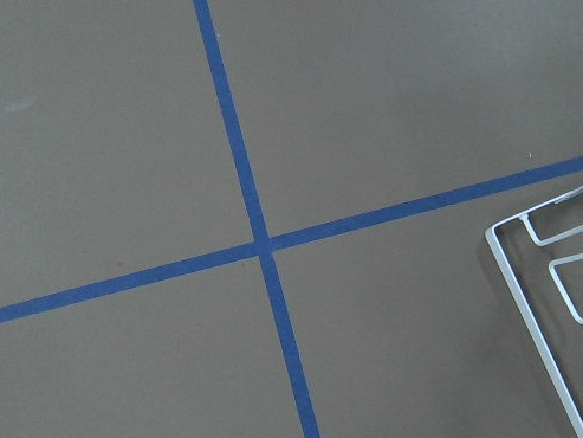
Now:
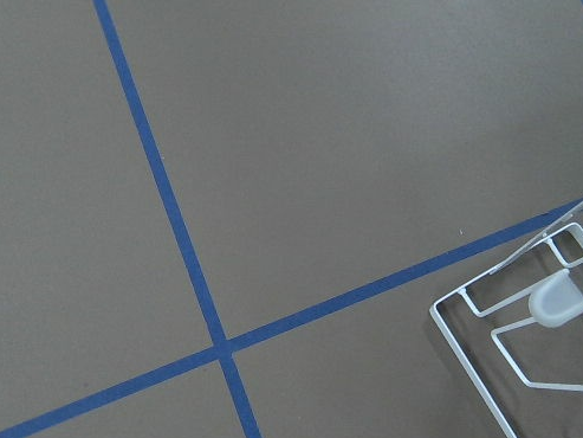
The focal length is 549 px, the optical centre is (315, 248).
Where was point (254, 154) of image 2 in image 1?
[317, 43]
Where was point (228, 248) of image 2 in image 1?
[280, 141]
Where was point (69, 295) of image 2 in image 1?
[108, 170]
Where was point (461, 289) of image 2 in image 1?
[523, 214]
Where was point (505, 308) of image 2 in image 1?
[566, 240]
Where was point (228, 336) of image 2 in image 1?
[271, 234]
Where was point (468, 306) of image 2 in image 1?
[528, 233]
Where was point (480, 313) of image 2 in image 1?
[540, 241]
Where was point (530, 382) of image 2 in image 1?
[581, 319]
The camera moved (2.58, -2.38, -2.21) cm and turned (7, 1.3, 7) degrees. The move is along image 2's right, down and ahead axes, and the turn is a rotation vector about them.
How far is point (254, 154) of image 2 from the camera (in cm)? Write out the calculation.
In image 1: (317, 43)
Lens distortion: small
Without the rotation = (317, 43) rotated by (-7, -1.3, -7) degrees = (285, 118)
Parallax in y = 118 − 154 = -36 px
Pixels from centre = 118 − 248 = -130 px
Depth = (focal length × move down − pixels from centre × move ahead) ÷ parallax = (549 × (-2.38) − (-130) × (-2.21)) ÷ (-36) = (-1306.62 − 287.3) ÷ (-36) = -1593.92 ÷ (-36) = 44.3 cm
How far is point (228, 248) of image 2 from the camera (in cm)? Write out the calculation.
In image 1: (280, 141)
Lens distortion: small
Without the rotation = (280, 141) rotated by (-7, -1.3, -7) degrees = (260, 215)
Parallax in y = 215 − 248 = -33 px
Pixels from centre = 215 − 248 = -33 px
Depth = (focal length × move down − pixels from centre × move ahead) ÷ parallax = (549 × (-2.38) − (-33) × (-2.21)) ÷ (-33) = (-1306.62 − 72.93) ÷ (-33) = -1379.55 ÷ (-33) = 41.8 cm
